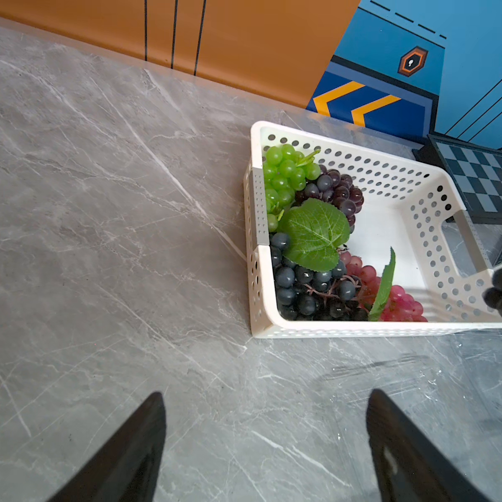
The axial distance from the jaws to the white basket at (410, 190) is 35.6 cm.
The straight-line distance between the gripper tips and the green leaf at (315, 225) is 20.9 cm.
With respect to the fingers, the white basket is located on the right.
